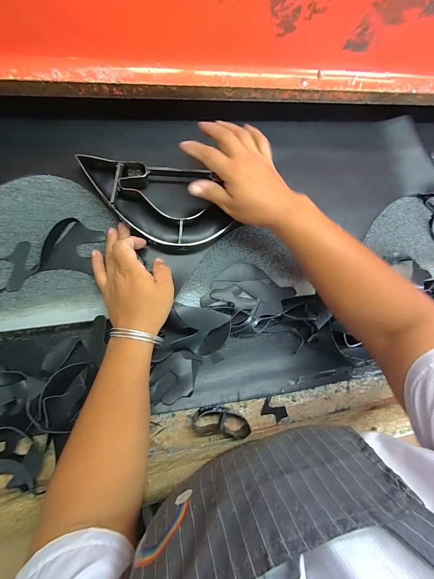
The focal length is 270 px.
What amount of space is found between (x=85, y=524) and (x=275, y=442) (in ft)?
0.645

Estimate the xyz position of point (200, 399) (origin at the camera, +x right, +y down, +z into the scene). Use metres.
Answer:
(-0.024, 0.160, 0.386)

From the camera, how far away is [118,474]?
0.275 meters

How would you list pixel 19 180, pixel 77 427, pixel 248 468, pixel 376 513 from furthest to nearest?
pixel 19 180 → pixel 77 427 → pixel 248 468 → pixel 376 513

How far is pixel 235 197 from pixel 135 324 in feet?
0.637

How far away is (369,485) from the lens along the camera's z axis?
19.3 centimetres

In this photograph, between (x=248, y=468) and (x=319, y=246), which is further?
(x=319, y=246)

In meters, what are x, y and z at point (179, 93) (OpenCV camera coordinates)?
(-0.050, -0.261, 0.355)

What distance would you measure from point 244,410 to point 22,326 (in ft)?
1.075

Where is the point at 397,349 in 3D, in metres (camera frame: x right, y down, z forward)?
(0.198, 0.066, 0.292)

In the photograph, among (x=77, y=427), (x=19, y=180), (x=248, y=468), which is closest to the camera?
(x=248, y=468)

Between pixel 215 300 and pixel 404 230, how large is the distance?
0.353 metres

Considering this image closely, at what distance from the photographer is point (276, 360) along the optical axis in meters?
0.426

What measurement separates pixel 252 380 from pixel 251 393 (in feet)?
0.062

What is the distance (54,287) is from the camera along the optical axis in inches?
14.05

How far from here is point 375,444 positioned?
0.782ft

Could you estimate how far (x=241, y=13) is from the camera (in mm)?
293

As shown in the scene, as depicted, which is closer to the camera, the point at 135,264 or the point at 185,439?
the point at 135,264

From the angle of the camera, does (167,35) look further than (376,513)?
Yes

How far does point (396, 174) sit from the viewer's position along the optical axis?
1.493ft

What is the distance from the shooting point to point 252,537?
0.573 feet

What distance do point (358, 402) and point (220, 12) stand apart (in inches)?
21.75

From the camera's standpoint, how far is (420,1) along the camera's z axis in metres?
0.305
